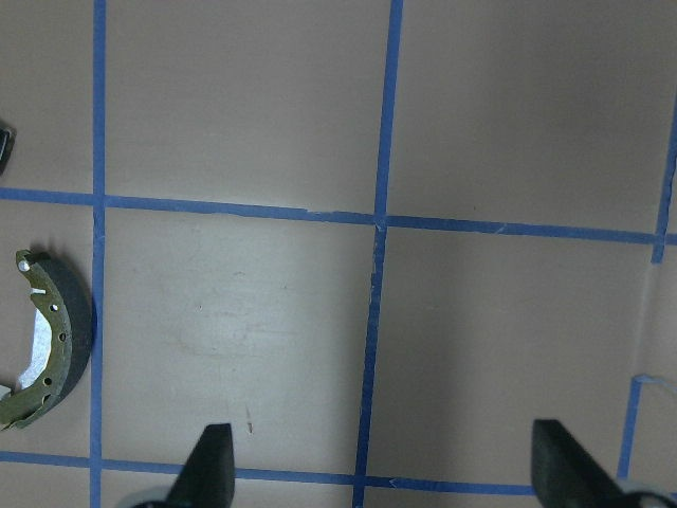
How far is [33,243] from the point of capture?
0.421 m

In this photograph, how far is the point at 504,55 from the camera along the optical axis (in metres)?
0.403

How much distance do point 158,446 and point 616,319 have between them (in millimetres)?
425

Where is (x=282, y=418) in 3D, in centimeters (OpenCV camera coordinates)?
(-5.3, 14.6, 44.2)

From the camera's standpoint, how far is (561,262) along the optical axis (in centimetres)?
42.5

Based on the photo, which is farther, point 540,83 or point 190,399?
point 190,399

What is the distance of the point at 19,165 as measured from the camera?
41.3 centimetres

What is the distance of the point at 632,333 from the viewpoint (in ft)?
1.421

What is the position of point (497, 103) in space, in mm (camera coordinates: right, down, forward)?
(130, -127, 408)

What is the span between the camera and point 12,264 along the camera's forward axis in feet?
1.389

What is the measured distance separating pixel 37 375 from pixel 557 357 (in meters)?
0.456

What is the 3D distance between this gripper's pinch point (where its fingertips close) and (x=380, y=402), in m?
0.291

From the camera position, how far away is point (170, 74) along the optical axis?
40.4 cm

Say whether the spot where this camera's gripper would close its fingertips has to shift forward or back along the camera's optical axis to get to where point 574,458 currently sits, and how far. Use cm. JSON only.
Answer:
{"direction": "back", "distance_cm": 4.0}

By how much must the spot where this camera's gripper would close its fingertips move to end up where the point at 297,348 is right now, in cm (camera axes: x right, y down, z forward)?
(-5.1, 2.4, 27.4)

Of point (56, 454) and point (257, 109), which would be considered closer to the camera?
point (257, 109)

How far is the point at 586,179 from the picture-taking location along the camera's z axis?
416mm

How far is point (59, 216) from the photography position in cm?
41.8

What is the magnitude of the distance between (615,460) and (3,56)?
0.637 m

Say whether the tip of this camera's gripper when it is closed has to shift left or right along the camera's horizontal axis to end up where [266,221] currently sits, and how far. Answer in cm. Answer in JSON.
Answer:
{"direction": "left", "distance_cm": 7.7}

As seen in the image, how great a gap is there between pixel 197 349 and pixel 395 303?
17.9 cm

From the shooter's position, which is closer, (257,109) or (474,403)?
(257,109)

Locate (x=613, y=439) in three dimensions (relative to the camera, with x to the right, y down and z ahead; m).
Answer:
(0.247, 0.167, 0.445)

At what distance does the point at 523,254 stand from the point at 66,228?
1.290 ft

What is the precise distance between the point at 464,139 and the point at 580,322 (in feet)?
0.624
